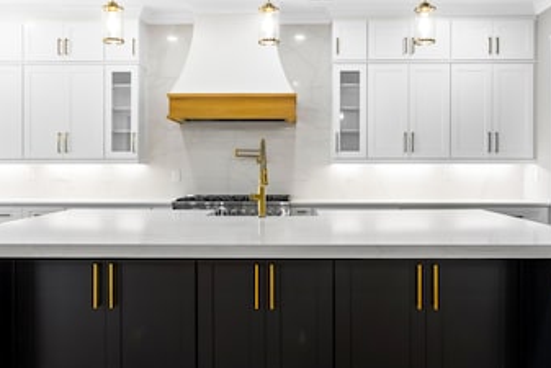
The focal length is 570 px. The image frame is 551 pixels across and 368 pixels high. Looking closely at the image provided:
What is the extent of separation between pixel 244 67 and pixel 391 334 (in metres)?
3.55

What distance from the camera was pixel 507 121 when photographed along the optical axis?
5.60 meters

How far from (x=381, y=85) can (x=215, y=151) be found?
72.7 inches

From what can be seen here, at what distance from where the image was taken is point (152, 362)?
2674 mm

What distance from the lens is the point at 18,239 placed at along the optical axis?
246 centimetres

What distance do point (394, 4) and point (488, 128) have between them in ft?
5.01

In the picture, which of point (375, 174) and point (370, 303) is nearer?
point (370, 303)

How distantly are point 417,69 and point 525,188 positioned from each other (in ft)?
5.69

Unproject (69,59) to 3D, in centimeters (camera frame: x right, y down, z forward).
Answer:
(-205, -124, 572)

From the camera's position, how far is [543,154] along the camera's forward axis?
5460mm

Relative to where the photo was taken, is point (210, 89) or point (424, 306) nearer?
point (424, 306)

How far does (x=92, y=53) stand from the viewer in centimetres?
572

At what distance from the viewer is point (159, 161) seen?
6.08 meters

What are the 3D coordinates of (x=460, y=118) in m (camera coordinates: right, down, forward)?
(1.83, -0.65, 5.62)

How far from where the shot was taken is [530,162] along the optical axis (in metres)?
5.64

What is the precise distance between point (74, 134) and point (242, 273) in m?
3.71

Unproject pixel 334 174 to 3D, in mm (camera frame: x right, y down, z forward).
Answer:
(624, -105, 6041)

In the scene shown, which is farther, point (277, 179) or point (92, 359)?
point (277, 179)

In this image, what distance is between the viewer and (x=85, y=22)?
5712 mm

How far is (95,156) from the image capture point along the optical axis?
5749 mm

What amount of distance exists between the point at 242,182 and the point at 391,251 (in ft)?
12.4
